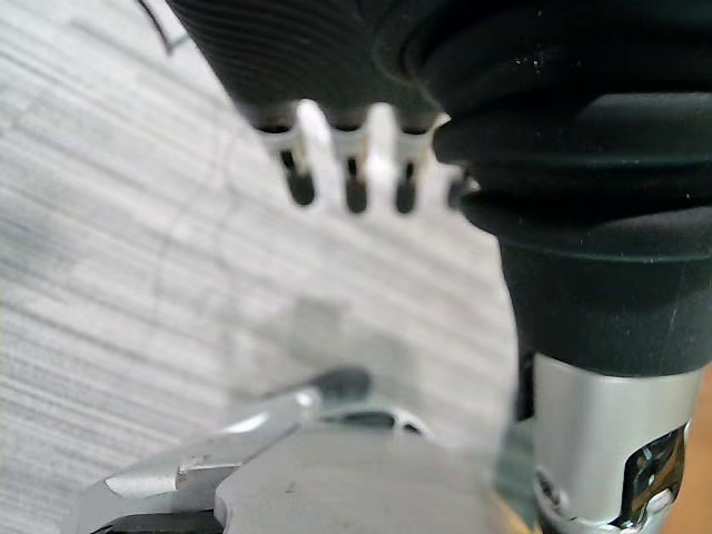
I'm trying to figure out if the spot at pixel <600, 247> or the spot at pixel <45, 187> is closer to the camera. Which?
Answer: the spot at pixel <600, 247>
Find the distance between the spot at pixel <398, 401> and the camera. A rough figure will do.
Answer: approx. 55 centimetres
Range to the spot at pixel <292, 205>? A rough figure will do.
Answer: approx. 57 centimetres
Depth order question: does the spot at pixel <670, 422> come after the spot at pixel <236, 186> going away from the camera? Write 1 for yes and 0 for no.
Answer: 0
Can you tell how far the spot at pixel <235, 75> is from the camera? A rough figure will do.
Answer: approx. 12 centimetres
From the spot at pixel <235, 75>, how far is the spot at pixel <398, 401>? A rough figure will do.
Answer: approx. 52 centimetres
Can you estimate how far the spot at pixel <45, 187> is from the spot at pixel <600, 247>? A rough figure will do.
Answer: approx. 64 centimetres
